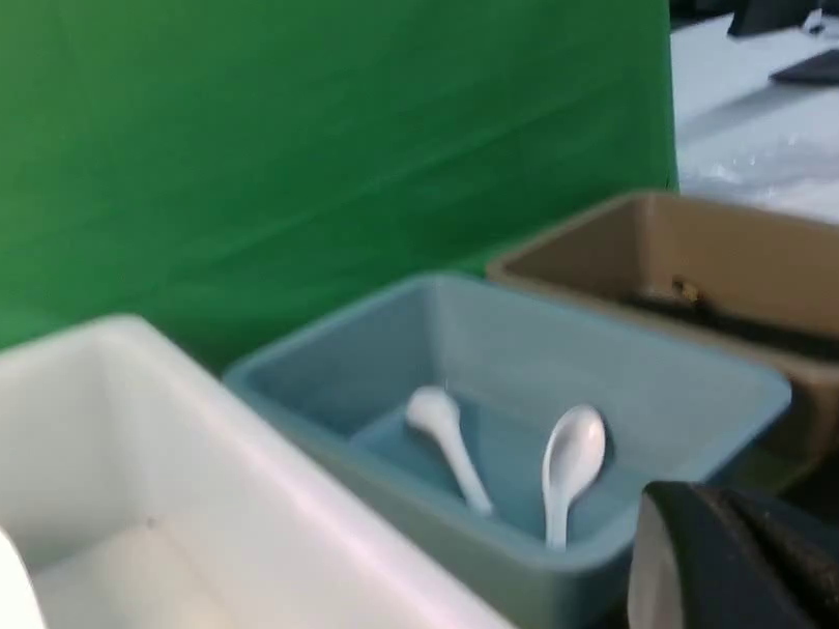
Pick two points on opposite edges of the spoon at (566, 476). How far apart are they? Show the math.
Actual size ≈ 3.4 cm
Edges: (542, 468), (590, 484)
Size in pixels = √((590 − 542)² + (484 − 468)²) = 51 px
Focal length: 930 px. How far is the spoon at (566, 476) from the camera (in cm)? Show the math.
Distance from the camera = focal length × actual size / size in pixels = 930 × 3.4 / 51 = 62.0 cm
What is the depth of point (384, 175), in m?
0.71
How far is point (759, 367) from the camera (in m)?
0.58
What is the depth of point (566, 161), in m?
0.82
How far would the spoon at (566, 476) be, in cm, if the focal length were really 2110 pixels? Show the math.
Distance from the camera = focal length × actual size / size in pixels = 2110 × 3.4 / 51 = 140.7 cm
